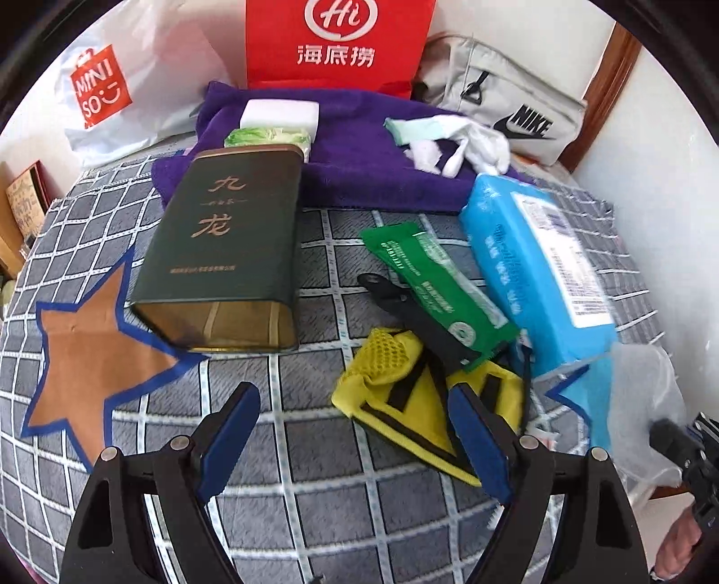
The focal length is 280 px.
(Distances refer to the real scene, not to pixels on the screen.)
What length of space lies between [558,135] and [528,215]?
37.0cm

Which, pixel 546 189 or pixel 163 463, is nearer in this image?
pixel 163 463

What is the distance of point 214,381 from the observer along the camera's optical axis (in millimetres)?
140

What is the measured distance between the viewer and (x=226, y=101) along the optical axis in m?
0.228

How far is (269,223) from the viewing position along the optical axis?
11.9 centimetres

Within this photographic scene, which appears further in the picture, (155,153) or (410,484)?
(155,153)

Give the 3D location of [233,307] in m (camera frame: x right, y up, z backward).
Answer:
(-0.049, 0.002, -0.103)

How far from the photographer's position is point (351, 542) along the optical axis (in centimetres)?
10.9

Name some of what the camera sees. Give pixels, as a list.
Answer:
- white plastic bag [101, 88]
- red paper bag [340, 45]

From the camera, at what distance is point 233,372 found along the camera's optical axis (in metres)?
0.144

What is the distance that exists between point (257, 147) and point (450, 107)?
0.327 metres

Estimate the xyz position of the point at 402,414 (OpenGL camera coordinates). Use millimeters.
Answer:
(24, -51, -131)

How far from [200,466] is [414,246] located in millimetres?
191

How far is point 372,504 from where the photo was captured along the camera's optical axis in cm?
12.1

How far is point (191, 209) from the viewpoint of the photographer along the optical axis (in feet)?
0.384

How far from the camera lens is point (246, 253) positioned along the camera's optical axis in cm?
10.9

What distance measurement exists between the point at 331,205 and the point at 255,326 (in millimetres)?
129
